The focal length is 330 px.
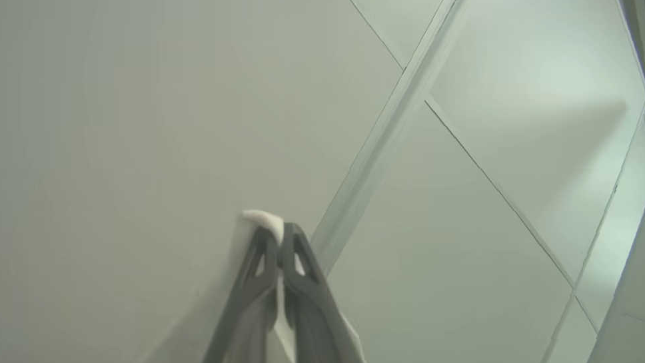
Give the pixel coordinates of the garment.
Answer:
(263, 220)

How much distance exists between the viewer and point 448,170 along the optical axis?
0.687 metres

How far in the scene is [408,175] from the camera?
0.620 m

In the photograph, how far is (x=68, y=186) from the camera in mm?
324

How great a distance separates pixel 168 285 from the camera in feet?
1.306

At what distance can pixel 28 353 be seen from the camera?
0.304 metres

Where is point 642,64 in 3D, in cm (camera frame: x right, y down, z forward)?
(108.2, -39.5, 120.2)

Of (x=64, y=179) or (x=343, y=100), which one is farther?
(x=343, y=100)

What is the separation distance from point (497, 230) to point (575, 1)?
652 mm

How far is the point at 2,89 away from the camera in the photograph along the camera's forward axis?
11.17 inches

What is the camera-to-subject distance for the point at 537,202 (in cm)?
90.7

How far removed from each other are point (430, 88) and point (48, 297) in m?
0.658

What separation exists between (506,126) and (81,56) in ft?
2.637

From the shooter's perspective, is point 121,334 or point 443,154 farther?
point 443,154

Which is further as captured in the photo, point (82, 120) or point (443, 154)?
point (443, 154)

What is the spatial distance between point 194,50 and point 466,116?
0.539 metres

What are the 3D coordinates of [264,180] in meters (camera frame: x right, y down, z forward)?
(-0.084, -0.001, 0.469)

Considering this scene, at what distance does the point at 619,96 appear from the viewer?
113.0 cm
